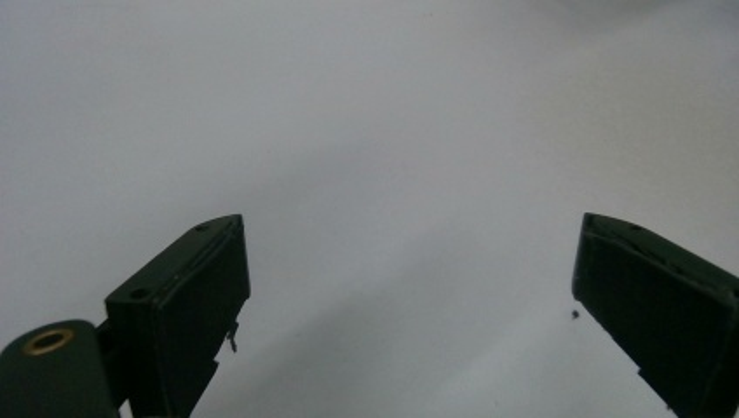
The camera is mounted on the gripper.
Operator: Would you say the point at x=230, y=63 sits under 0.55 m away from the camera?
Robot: Yes
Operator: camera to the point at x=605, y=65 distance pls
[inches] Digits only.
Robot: 10.7
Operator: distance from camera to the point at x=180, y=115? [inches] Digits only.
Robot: 7.9
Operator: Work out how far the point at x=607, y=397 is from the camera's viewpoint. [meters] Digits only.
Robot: 0.134
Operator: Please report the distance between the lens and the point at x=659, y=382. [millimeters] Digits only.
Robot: 70
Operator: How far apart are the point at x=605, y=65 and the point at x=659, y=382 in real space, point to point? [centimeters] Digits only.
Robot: 26.9
